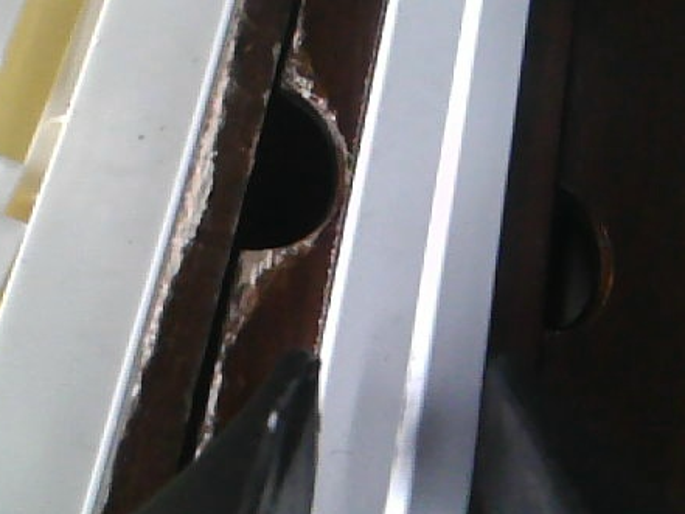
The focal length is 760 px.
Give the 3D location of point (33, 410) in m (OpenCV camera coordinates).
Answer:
(-0.059, 0.029, 0.158)

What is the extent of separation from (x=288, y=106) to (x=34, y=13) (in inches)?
2.32

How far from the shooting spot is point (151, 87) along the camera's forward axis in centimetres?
17.5

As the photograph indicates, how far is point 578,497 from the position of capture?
0.253ft

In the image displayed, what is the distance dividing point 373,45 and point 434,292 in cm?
7.2

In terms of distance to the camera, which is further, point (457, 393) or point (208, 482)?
point (457, 393)

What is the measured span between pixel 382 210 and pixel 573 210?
0.214ft

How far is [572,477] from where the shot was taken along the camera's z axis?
81 millimetres

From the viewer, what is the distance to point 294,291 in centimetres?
17.2

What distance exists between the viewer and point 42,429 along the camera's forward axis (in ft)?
0.517

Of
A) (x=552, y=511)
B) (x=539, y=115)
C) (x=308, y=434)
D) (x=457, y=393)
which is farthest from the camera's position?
(x=539, y=115)

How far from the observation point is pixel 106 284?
0.165m

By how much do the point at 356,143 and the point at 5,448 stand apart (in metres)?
0.095

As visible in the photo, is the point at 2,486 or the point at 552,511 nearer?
the point at 552,511

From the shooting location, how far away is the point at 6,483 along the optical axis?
154mm

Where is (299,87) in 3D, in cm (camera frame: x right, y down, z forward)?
(-1.0, -4.0, 17.9)

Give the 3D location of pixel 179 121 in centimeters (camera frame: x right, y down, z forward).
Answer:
(-3.7, -3.1, 17.6)

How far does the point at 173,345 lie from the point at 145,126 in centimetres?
5.0

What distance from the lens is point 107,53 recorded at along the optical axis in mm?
173

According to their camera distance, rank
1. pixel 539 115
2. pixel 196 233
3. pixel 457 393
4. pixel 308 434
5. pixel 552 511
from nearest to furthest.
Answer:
pixel 552 511 < pixel 308 434 < pixel 457 393 < pixel 196 233 < pixel 539 115

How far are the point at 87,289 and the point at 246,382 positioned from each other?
0.038 metres

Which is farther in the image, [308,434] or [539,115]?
[539,115]

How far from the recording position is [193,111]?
0.177m
